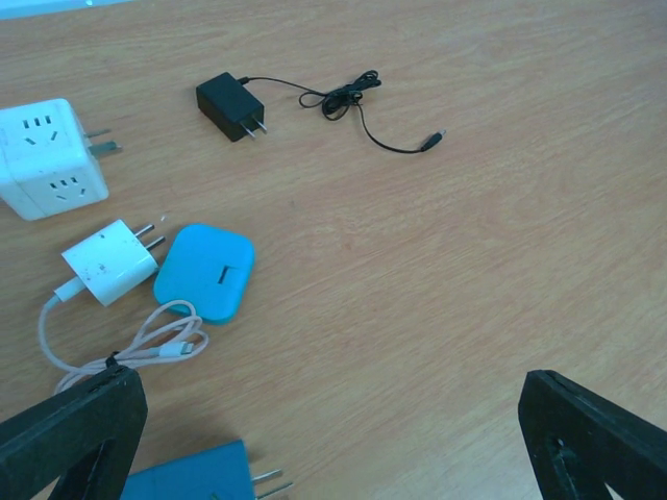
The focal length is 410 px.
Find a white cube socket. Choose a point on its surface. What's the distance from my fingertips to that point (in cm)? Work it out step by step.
Where the fingertips would meet: pixel (332, 391), depth ≈ 9.5 cm
White cube socket: pixel (47, 156), depth ≈ 25.3 cm
Forward = object depth − fingertip depth = 25.3 − 9.5 = 15.8 cm
Right of the fingertips ≈ -17.8 cm
Down from the fingertips ≈ -9.0 cm
Distance = √(forward² + right² + down²) = √(15.8² + (-17.8)² + (-9.0)²) = 25.4 cm
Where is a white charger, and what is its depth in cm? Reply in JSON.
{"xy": [109, 260], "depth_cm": 26.2}
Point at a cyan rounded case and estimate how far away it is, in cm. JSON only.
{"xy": [205, 271], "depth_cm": 28.0}
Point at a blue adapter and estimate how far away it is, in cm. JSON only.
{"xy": [197, 476], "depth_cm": 19.2}
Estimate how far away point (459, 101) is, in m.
0.42
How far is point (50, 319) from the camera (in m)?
0.27
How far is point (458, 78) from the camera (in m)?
0.44
